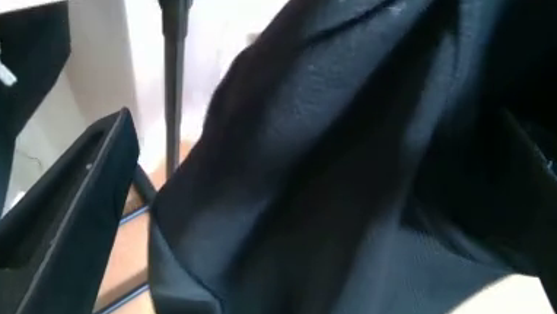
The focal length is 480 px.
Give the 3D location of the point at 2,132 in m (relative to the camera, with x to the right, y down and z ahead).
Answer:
(-0.247, -0.022, 0.422)

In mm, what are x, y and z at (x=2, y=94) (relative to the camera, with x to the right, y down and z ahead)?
(-239, -54, 407)

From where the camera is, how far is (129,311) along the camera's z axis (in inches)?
42.65

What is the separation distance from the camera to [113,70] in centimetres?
83.5

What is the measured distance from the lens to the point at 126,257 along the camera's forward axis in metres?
1.132

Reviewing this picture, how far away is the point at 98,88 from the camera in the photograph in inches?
34.17

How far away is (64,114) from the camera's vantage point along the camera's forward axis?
0.867m

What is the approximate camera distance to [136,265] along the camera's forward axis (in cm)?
112.3

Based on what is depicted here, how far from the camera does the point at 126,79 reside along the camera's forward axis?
0.875 metres

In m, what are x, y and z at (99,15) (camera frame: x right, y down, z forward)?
(-0.266, -0.211, 0.701)

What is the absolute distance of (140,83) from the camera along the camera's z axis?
35.57 inches

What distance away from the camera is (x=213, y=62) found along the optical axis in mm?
973
